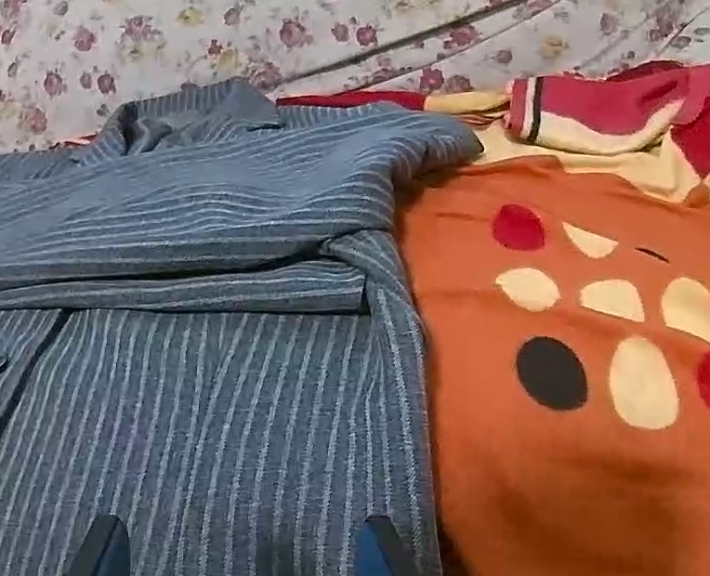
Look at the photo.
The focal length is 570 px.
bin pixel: Not visible.
